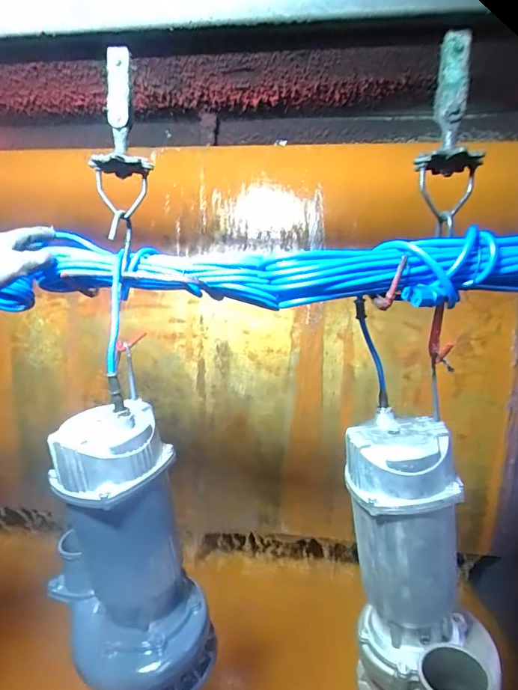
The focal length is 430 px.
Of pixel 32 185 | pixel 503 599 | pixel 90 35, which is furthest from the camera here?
pixel 32 185

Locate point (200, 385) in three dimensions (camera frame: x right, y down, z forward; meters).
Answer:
(-0.186, 0.129, 1.352)

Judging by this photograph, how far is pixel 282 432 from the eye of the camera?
52.41 inches

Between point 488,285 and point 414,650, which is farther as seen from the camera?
point 414,650

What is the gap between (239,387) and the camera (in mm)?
1325

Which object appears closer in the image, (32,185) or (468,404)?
(468,404)

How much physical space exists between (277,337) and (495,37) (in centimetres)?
90.4

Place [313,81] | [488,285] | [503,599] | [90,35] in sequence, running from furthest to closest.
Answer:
[503,599], [313,81], [90,35], [488,285]

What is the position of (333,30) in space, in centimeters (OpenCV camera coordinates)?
(8.4, -35.4, 48.0)

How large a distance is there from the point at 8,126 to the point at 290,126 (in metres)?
0.989

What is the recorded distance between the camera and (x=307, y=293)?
0.438 m

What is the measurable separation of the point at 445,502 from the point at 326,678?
38.91 inches

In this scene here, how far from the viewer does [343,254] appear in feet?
1.416

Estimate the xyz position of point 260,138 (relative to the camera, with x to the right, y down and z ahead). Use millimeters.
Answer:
(6, -711, 1470)

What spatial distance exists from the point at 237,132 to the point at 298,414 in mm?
963

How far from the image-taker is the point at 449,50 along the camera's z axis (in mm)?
473

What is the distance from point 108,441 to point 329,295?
0.987 ft

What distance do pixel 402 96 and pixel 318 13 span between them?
83.6cm

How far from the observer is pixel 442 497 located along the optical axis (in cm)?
48.8

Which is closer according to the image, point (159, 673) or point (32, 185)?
point (159, 673)

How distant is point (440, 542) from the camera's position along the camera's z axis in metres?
0.495

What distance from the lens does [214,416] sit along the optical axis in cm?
136.4

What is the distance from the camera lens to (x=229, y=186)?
1364mm
